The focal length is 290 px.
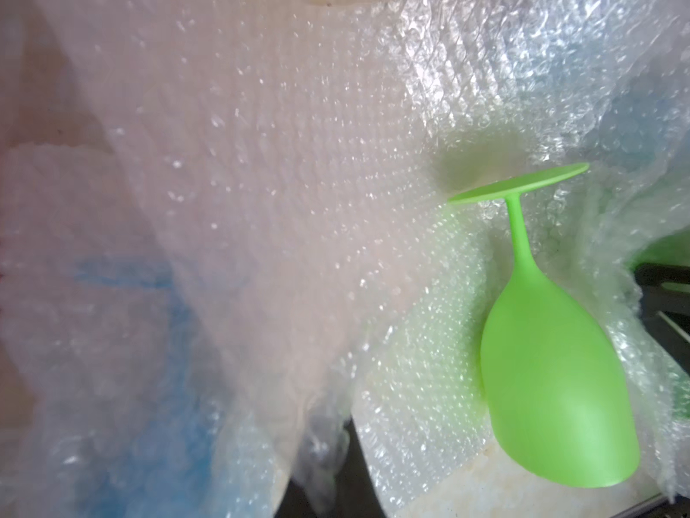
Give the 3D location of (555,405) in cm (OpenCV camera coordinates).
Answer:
(11.5, 7.6, 16.8)

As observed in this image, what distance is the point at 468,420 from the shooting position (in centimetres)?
21.9

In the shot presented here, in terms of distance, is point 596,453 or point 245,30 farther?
point 596,453

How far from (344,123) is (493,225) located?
121 millimetres

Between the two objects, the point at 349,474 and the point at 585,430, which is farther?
the point at 585,430

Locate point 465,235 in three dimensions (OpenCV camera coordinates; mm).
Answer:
(75, -14, 188)

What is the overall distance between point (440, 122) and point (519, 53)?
6.3cm

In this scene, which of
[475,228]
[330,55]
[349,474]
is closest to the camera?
[349,474]

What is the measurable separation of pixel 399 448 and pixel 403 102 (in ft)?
0.643

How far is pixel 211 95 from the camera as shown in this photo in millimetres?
99

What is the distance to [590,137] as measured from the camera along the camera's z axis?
199mm

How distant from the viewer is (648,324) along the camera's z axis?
179mm

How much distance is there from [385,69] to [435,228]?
0.277 feet

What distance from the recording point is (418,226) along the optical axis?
0.550 feet

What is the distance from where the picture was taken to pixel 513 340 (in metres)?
0.178

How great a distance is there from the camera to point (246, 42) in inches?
4.18

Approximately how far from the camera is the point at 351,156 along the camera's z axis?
13.7 centimetres

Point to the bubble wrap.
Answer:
(267, 201)
